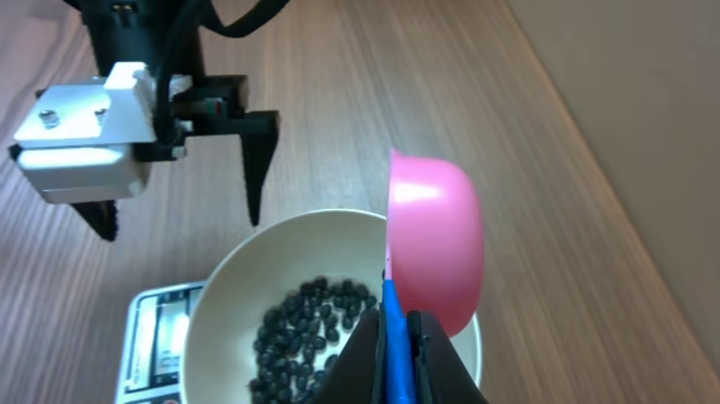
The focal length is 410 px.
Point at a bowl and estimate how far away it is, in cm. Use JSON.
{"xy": [325, 243], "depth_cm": 29.7}
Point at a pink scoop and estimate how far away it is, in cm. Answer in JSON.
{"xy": [435, 250], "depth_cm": 12.6}
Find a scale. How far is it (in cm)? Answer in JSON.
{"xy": [161, 307], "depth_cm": 30.8}
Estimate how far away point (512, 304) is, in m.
0.367
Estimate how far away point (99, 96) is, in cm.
18.8
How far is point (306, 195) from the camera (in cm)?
40.1
